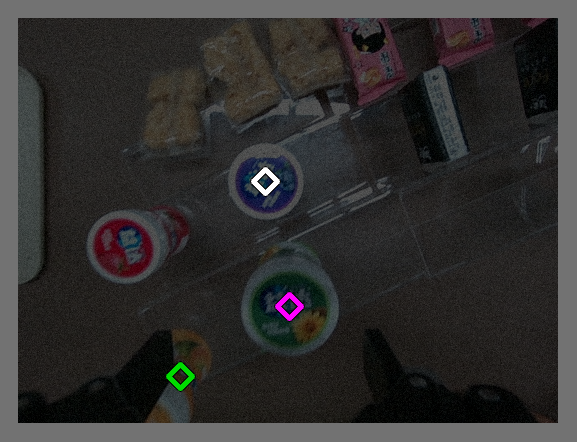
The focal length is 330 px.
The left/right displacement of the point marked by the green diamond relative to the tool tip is 6.4cm left.
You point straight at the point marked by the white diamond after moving 1.0cm left and 7.0cm up.
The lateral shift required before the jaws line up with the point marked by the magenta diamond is 0.9cm right.
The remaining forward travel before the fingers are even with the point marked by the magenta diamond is 2.6cm.
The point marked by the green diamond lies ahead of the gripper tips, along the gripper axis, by 5.1cm.
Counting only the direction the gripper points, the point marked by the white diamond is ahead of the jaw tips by 9.2cm.
